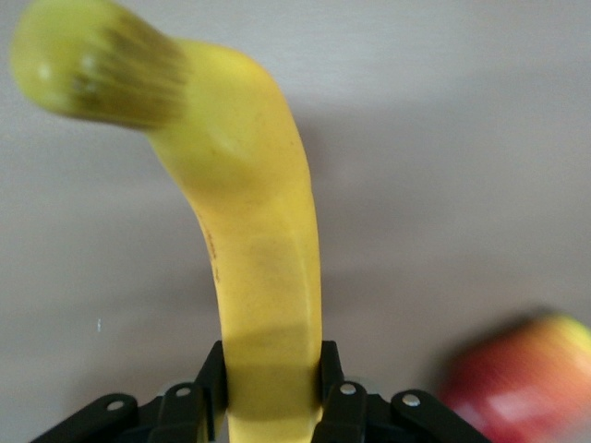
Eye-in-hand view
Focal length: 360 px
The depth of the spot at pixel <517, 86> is 20.0 cm.
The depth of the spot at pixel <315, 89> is 19.3 cm.
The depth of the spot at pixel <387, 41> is 18.7 cm.
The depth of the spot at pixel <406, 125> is 20.3 cm.
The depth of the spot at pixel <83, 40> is 6.7 cm.
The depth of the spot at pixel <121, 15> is 7.3 cm.
